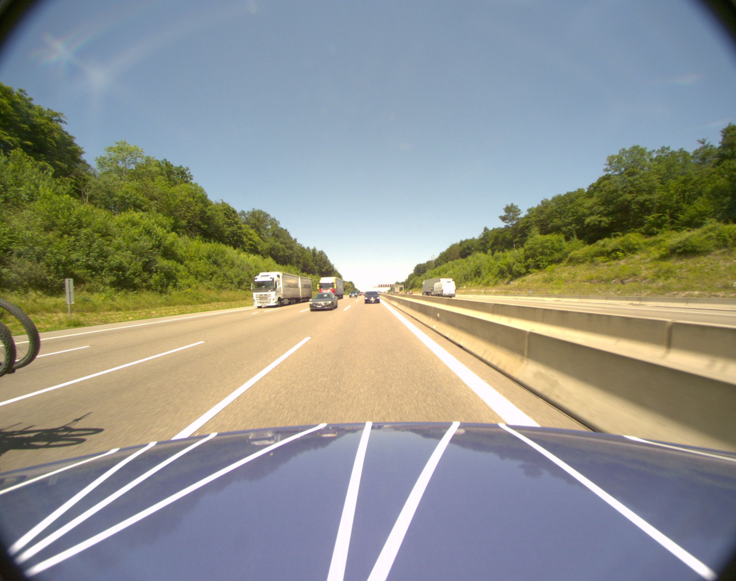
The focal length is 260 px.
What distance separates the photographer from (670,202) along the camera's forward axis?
4380 centimetres

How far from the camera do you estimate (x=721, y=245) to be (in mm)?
26775

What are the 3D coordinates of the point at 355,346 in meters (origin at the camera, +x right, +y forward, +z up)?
(-0.42, 7.68, -1.57)

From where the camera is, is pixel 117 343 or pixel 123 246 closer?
pixel 117 343

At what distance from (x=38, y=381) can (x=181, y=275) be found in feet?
114

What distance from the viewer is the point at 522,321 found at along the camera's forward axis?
821cm

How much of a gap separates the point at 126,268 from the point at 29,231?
558 centimetres

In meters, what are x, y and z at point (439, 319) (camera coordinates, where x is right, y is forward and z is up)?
(2.38, 8.86, -0.89)

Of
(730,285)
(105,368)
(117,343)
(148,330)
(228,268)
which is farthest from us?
(228,268)

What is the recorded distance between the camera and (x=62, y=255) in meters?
19.0

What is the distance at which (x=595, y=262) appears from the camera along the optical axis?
1661 inches

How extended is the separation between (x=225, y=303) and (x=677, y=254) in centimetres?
5526

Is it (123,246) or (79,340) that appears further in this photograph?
(123,246)

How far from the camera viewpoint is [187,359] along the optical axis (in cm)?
680

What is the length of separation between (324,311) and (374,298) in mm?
12348

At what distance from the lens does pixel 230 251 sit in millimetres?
52168

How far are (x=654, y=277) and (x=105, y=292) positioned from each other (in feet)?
178

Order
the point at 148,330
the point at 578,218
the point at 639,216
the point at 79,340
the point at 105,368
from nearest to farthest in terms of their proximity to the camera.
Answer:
the point at 105,368 → the point at 79,340 → the point at 148,330 → the point at 639,216 → the point at 578,218

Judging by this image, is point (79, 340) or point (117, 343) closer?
point (117, 343)

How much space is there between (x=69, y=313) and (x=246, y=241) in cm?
5867

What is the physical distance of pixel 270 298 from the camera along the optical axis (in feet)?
91.3

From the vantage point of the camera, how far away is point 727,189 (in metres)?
37.1

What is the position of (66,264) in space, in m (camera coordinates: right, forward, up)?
(-22.23, 18.93, 2.13)
